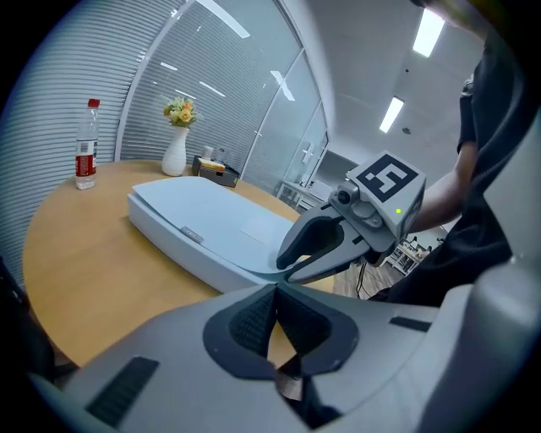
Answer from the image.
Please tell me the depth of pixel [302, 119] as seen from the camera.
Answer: 162 cm
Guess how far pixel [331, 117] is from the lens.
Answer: 248 cm
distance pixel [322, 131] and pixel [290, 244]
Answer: 332 cm
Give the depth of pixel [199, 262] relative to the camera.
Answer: 14 cm
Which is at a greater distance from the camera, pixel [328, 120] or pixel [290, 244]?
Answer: Pixel [328, 120]
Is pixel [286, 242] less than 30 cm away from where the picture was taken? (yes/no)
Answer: Yes
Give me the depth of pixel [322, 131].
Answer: 250 cm
